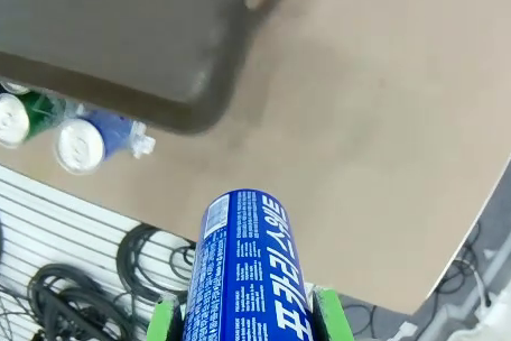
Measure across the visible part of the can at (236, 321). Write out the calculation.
Physical size ~ 4.1 cm
Endpoints: (186, 315), (312, 332)
Size in the image = sqrt((312 - 186)**2 + (332 - 315)**2) = 127 px
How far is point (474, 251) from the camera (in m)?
1.702
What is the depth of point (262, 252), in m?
0.154
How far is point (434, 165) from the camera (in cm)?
52.6
